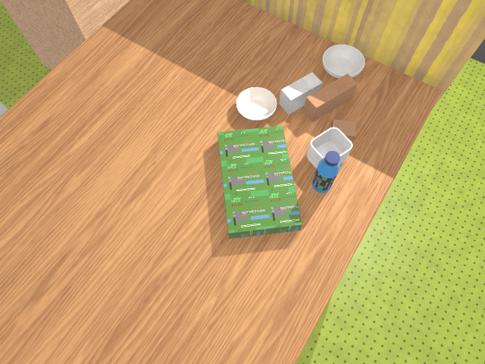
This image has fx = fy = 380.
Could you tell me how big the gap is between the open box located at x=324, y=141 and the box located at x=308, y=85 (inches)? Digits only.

5

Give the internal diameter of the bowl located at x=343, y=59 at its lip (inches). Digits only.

4

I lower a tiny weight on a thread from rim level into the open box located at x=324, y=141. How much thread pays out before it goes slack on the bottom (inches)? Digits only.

2

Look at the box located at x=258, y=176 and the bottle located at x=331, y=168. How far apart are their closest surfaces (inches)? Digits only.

2

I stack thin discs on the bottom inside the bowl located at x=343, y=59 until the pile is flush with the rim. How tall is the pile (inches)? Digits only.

1

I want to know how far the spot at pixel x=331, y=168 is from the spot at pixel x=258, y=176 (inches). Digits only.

7

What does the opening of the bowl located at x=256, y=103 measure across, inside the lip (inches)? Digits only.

4

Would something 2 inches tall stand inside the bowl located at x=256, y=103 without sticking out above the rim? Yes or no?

No.

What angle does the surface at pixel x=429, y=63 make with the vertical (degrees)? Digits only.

0

